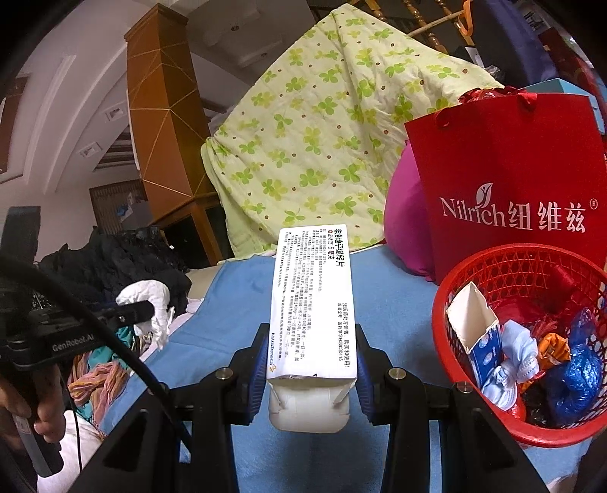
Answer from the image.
[request] For my depth test, please say which of the spot at (311, 149) and the spot at (444, 190) is the farther object.
[reply] The spot at (311, 149)
[request] the camera and the spot at (296, 137) more than 500 mm apart? Return a boolean.
[reply] True
[request] Work out how far the spot at (355, 248) is from the camera's viewpoint.
[reply] Approximately 929 mm
[request] How much distance separates the camera from the spot at (280, 200)?
[reply] Approximately 1118 mm
[request] i need the depth for the spot at (472, 301)
[reply] Approximately 175 mm
[request] depth from camera for the spot at (498, 303)
[reply] Approximately 216 mm
[request] What's the as-the-crow-flies distance from the spot at (472, 301) to the spot at (311, 149)?
[reply] Approximately 1073 mm
